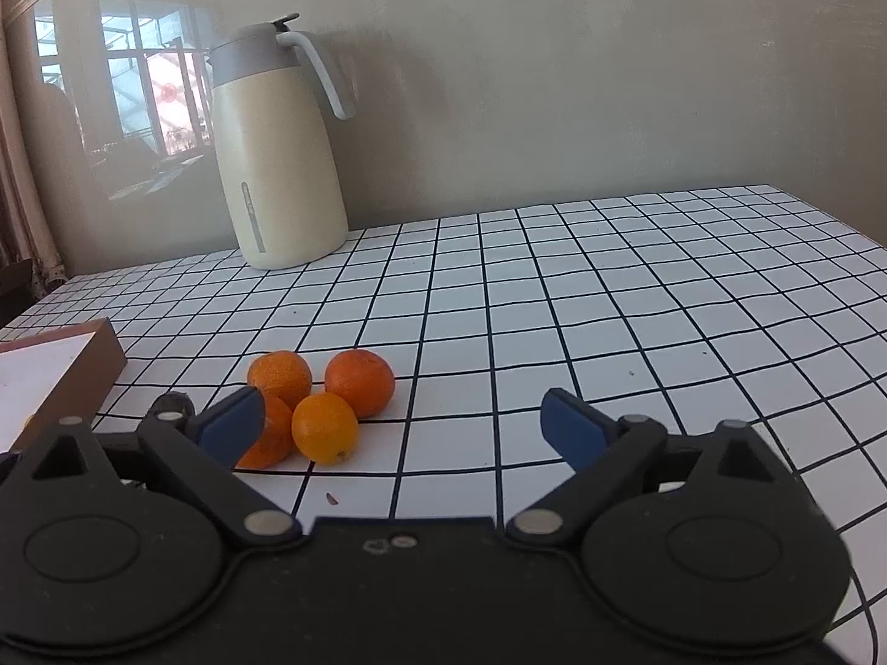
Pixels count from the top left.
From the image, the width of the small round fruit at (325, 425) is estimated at 3.3 cm.
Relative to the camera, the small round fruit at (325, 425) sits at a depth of 21.0 cm.
